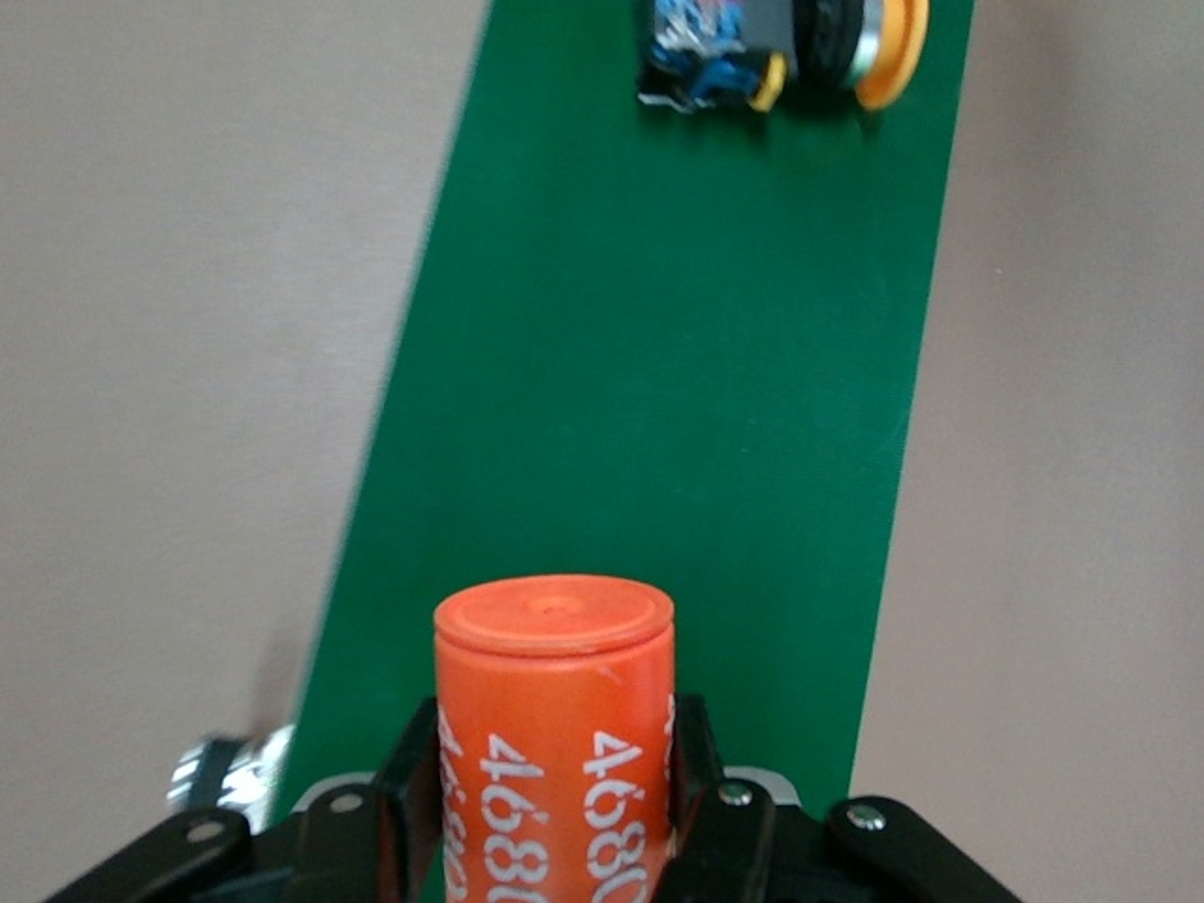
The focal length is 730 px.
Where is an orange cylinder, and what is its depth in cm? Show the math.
Position in the image: (552, 727)
Edges: (439, 738), (672, 738)
Size in pixels = 672 - 439 = 233 px
Actual size ≈ 4.2 cm
Distance from the camera = focal length · actual size / size in pixels = 730 · 4.2 / 233 = 13.2 cm
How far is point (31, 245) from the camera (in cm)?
23.8
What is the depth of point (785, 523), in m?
0.20
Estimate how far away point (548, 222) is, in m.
0.20
